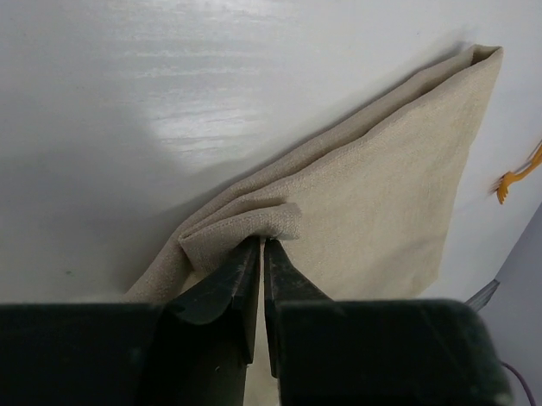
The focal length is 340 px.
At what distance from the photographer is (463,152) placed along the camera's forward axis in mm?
229

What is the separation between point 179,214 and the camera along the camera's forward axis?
0.439 feet

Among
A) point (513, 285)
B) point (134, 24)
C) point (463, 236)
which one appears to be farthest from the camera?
point (513, 285)

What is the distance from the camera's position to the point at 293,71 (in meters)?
0.13

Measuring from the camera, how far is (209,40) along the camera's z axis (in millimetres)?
106

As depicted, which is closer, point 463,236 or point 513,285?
point 463,236

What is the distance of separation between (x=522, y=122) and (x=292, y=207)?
0.30 meters

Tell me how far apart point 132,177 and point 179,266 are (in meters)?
0.04

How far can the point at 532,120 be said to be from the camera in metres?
0.34

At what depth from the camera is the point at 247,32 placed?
113 mm

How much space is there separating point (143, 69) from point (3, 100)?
0.04 metres

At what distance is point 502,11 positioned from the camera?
20.1 cm

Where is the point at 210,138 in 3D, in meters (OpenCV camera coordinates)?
(-0.022, -0.024, 0.125)

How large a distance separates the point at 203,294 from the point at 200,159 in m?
0.06

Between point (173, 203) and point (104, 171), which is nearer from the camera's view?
point (104, 171)

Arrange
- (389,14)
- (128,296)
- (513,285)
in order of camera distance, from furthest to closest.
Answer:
(513,285)
(389,14)
(128,296)

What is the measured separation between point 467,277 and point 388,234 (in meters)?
0.36

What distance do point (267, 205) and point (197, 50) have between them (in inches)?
2.54

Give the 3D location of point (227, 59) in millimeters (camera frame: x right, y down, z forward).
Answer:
(-15, -48, 113)

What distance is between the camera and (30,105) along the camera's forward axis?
8.7 centimetres

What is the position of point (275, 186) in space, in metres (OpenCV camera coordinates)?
(0.002, -0.007, 0.141)

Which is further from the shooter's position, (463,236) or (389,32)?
(463,236)

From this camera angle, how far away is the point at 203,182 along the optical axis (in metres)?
0.13
